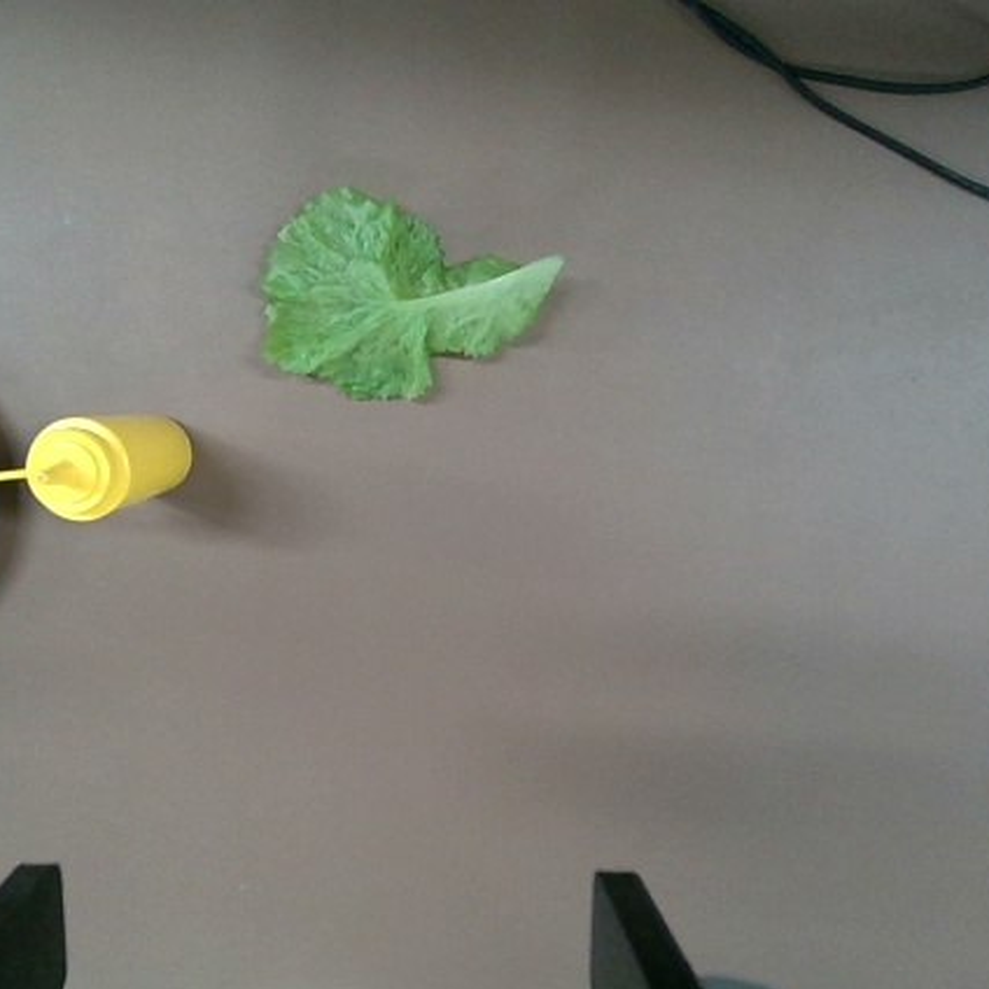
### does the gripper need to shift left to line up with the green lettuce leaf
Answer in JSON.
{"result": false}

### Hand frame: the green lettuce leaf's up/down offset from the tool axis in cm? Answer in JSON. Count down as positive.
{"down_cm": -16.9}

